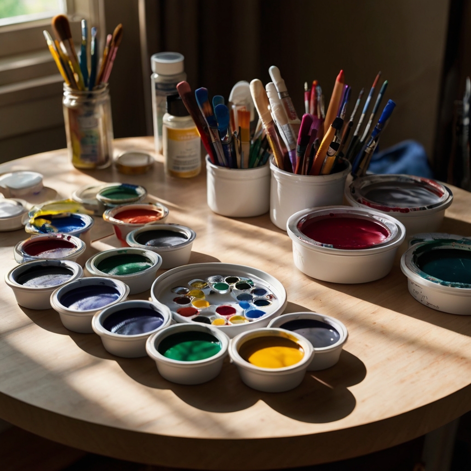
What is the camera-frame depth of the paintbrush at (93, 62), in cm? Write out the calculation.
Edges: (95, 26), (92, 89)
Real size across the view: about 13.5 cm
Apparent size = sqrt((95 - 92)^2 + (89 - 26)^2) = 63 px
Focal length: about 620 px
Depth = focal length * real size / apparent size = 620 * 13.5 / 63 = 132.9 cm
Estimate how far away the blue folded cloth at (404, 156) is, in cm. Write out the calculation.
Edges: (368, 168), (432, 173)
Real size across the view: about 20.3 cm
Apparent size = sqrt((432 - 368)^2 + (173 - 168)^2) = 64 px
Depth = focal length * real size / apparent size = 620 * 20.3 / 64 = 196.7 cm
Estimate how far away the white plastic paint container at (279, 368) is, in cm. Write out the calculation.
Edges: (228, 354), (313, 354)
Real size across the view: about 9.8 cm
Apparent size = 313 - 228 = 85 px
Depth = focal length * real size / apparent size = 620 * 9.8 / 85 = 71.5 cm
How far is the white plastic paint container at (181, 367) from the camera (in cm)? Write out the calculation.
Edges: (147, 353), (227, 353)
Real size across the view: about 9.6 cm
Apparent size = 227 - 147 = 80 px
Depth = focal length * real size / apparent size = 620 * 9.6 / 80 = 74.4 cm
